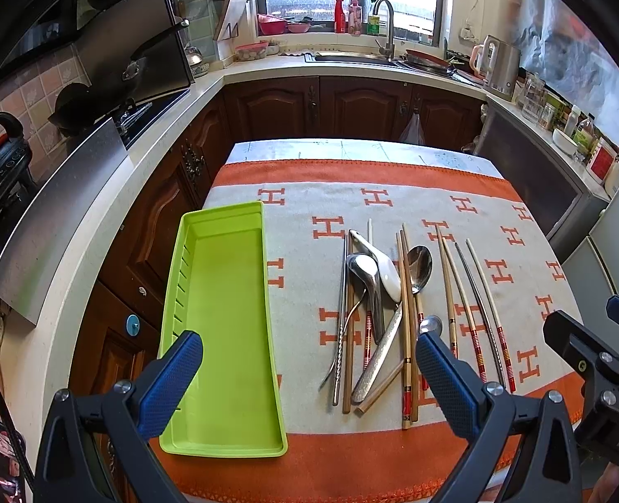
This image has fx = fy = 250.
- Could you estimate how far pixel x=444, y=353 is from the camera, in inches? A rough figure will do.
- 3 inches.
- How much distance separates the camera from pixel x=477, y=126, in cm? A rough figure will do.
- 87 centimeters.
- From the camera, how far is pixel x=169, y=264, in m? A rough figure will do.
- 0.49 meters.
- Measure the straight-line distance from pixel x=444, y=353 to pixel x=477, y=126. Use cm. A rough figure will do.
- 123 centimeters.
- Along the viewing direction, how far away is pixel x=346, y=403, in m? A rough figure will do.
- 0.22 meters.
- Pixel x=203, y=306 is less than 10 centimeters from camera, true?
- No.
